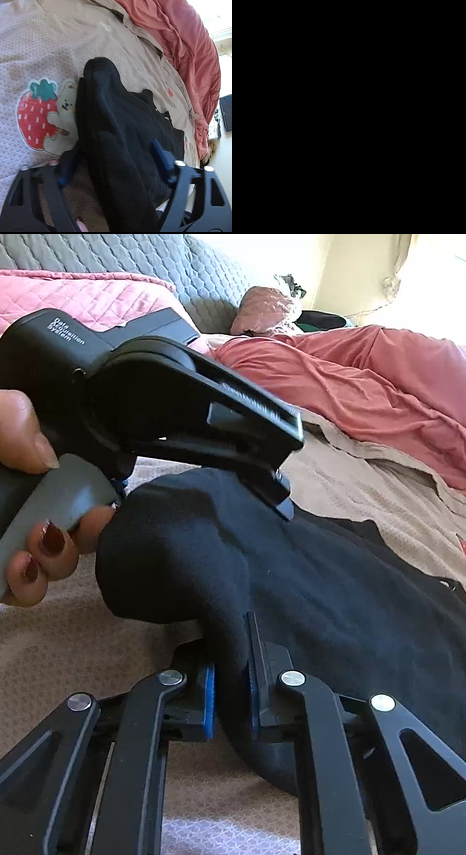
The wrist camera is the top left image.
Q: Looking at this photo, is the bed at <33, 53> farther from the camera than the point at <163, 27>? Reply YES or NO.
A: NO
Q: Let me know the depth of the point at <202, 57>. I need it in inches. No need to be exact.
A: Roughly 17 inches.
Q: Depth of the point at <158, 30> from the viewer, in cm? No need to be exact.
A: Looks like 32 centimeters.
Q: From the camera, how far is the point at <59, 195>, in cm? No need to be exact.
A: Roughly 4 centimeters.
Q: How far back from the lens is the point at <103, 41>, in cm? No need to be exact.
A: 17 centimeters or so.
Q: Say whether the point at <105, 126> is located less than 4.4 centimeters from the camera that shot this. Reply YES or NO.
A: NO
